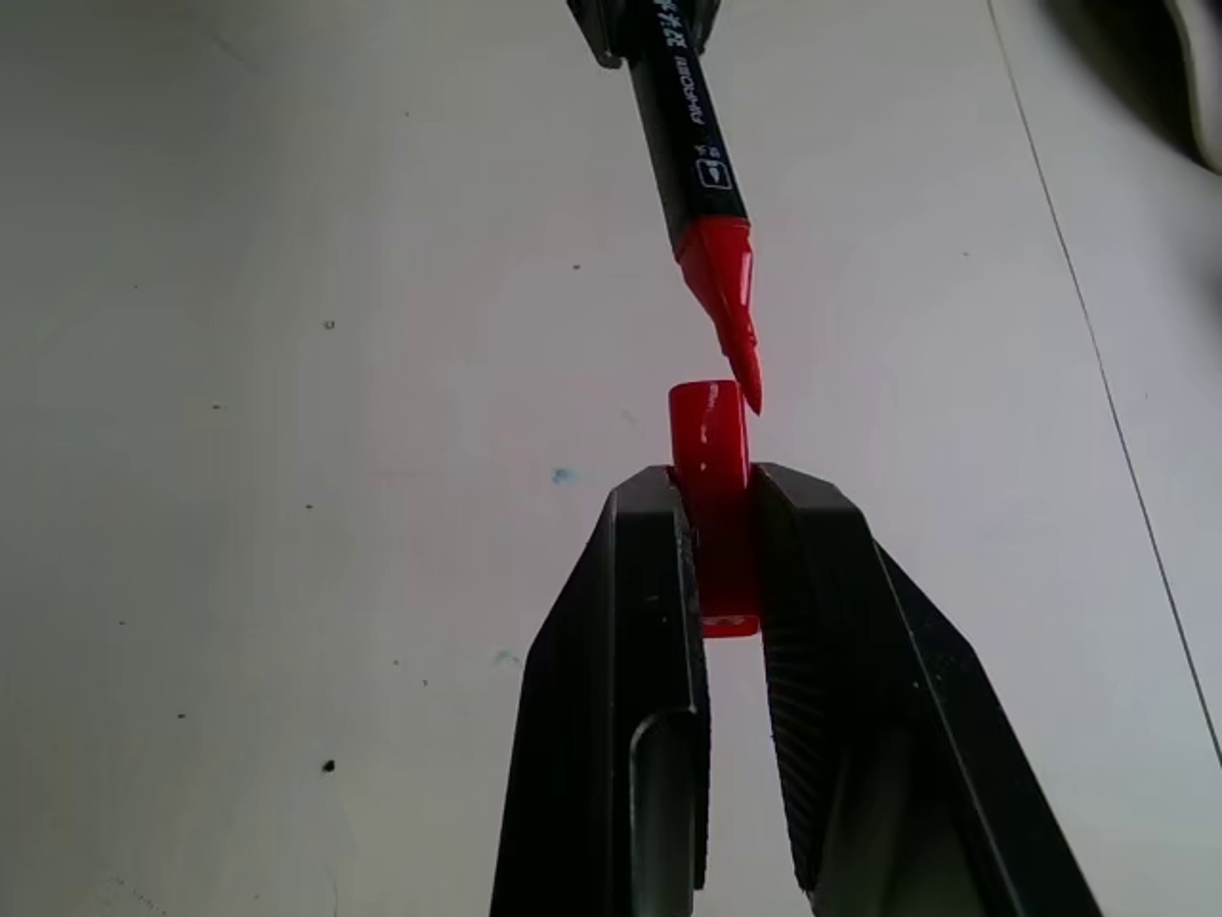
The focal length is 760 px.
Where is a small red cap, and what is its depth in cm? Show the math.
Pixel: (711, 470)
Edges: (704, 381), (725, 634)
Apparent size = sqrt((725 - 704)^2 + (634 - 381)^2) = 254 px
Real size: about 3.3 cm
Distance = focal length * real size / apparent size = 760 * 3.3 / 254 = 9.9 cm
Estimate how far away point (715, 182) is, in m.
0.103
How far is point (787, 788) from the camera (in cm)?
7.2
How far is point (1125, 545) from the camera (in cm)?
20.9
